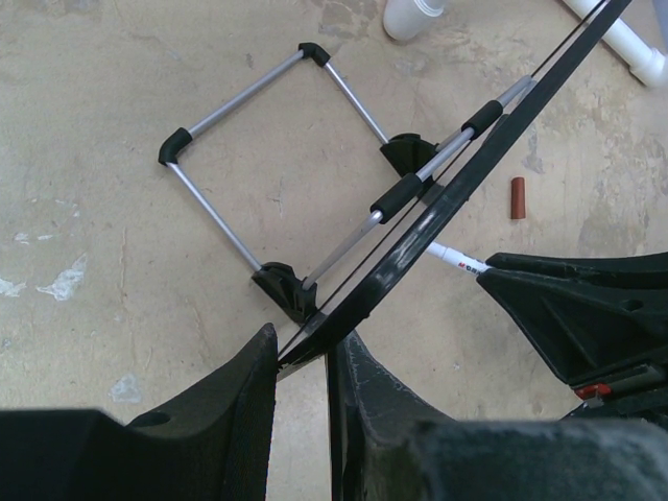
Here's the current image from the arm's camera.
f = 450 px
depth check: pixel (375,330) vs pixel (58,290), which is farther Pixel (375,330)
I need the actual distance from pixel (161,392) to pixel (58,290), not the on-screen one. 8.2 cm
How far does the camera sit from pixel (404,368)? 35.0 cm
depth of pixel (325,256) 32.8 cm
Figure out whether pixel (103,169) or pixel (633,306) is nearer the camera. Pixel (633,306)
Under 18 cm from the camera, pixel (161,392)? No
